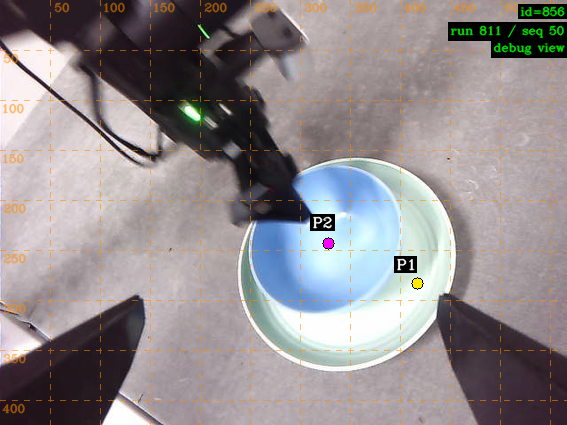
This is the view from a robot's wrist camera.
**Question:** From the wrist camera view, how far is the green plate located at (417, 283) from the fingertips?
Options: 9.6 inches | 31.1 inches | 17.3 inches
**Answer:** 9.6 inches

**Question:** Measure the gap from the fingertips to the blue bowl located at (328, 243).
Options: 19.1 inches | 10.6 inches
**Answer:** 10.6 inches

